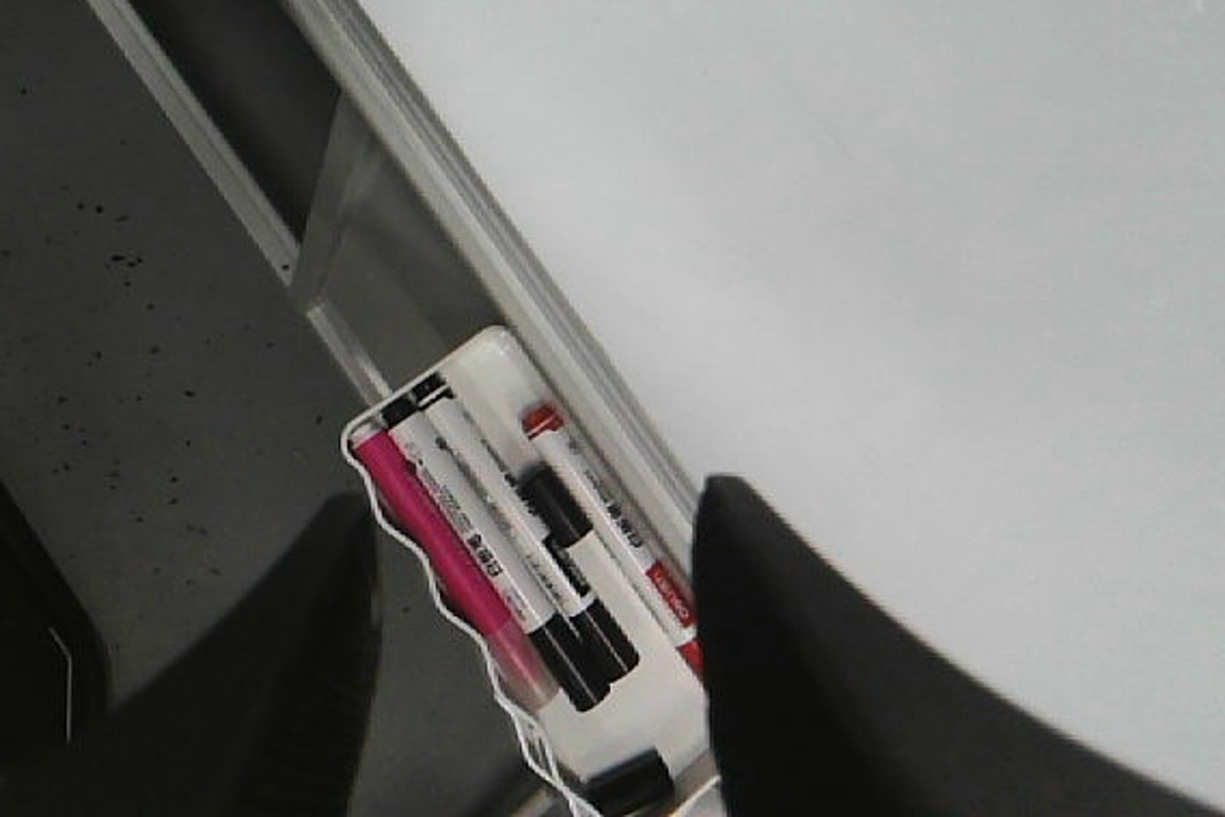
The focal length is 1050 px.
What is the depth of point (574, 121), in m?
0.279
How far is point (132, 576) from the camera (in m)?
1.006
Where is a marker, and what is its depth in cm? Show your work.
Position in the image: (527, 682)
Edges: (360, 425), (542, 703)
Apparent size = √((542 - 360)² + (703 - 425)²) = 332 px
Actual size ≈ 13.2 cm
Distance = focal length · actual size / apparent size = 1050 · 13.2 / 332 = 41.7 cm
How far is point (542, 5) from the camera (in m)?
0.273
